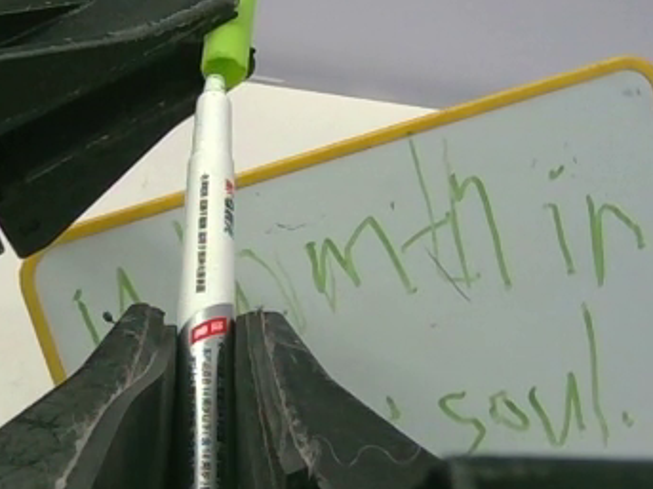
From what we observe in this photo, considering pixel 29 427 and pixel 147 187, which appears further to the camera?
pixel 147 187

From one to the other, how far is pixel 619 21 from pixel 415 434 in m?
0.417

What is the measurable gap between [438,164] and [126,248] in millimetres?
140

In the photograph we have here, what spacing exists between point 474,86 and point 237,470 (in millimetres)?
683

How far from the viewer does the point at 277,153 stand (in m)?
0.741

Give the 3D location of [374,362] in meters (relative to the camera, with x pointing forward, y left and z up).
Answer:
(0.381, -0.020, -0.053)

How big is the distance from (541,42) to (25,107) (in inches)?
23.35

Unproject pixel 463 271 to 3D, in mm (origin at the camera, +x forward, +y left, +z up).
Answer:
(383, -60, -12)

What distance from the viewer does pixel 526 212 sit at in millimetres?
385

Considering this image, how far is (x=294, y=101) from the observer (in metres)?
0.812

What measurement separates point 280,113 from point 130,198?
17.5 centimetres

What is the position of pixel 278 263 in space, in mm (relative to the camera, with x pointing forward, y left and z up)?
(360, 22, -8)

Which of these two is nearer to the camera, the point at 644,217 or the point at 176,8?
the point at 176,8

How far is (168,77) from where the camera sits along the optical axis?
20.2 cm

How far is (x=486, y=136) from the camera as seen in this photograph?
1.224 feet

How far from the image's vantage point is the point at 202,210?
0.518 ft

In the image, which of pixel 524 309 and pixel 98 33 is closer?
pixel 98 33

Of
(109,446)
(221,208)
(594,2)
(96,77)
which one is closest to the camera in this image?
(109,446)

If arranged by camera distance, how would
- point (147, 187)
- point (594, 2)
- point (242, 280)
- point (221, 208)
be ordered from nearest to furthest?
point (221, 208) < point (242, 280) < point (594, 2) < point (147, 187)

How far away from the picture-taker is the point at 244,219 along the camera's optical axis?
352 millimetres

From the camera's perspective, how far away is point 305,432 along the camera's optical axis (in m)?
0.086

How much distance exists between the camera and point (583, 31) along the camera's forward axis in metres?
0.681

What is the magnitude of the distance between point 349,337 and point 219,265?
0.232m
